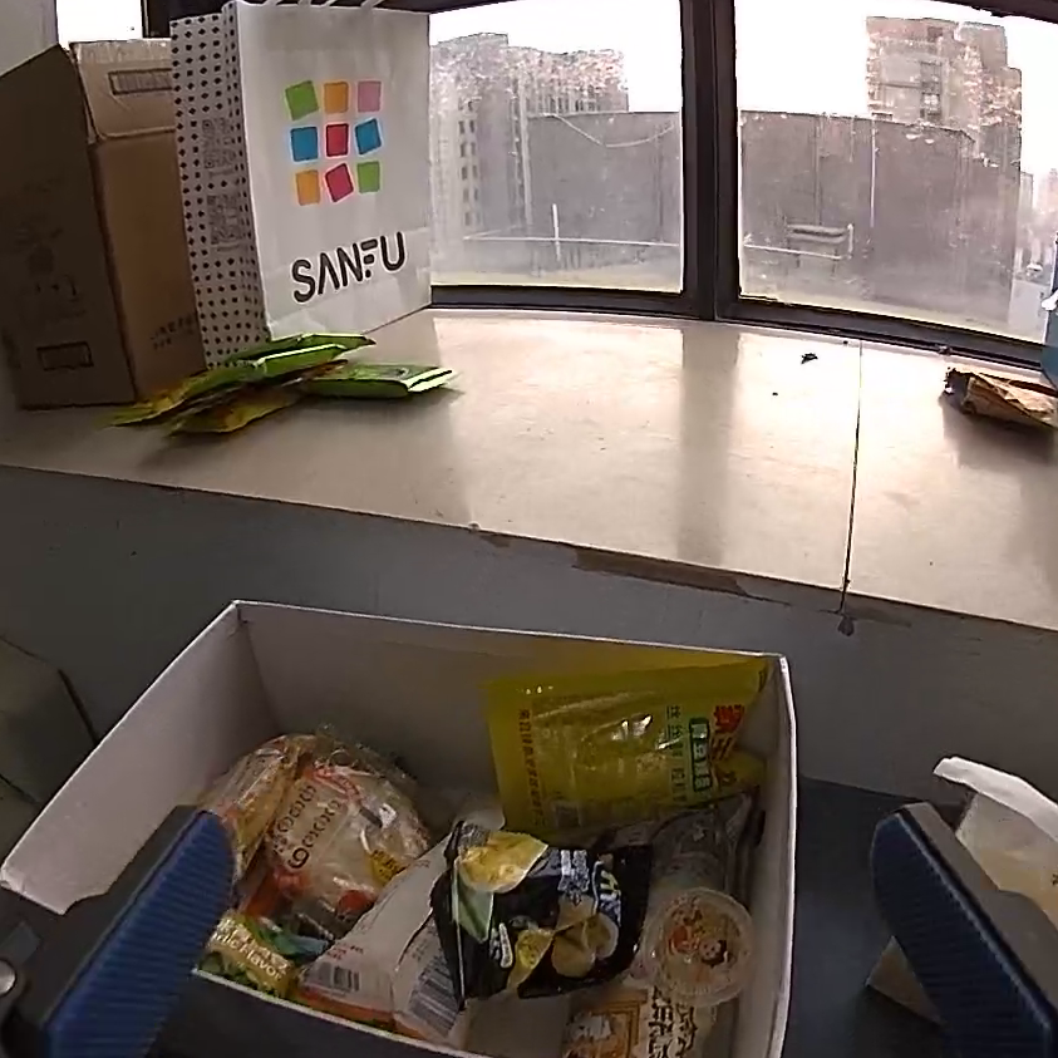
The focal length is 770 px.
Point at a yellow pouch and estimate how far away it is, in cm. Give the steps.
Location: (620, 743)
Endpoints: (493, 768), (758, 702)
Apparent size = √((758 - 493)² + (768 - 702)²) = 273 px
True size ≈ 12.2 cm
Depth = focal length · true size / apparent size = 770 · 12.2 / 273 = 34.4 cm
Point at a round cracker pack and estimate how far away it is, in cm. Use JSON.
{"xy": [334, 830], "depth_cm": 33.8}
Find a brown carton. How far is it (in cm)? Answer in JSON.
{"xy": [69, 226], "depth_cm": 59.9}
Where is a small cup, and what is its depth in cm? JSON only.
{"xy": [695, 935], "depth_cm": 27.4}
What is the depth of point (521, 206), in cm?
88.9
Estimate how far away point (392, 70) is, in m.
0.738
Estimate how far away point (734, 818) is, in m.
0.355
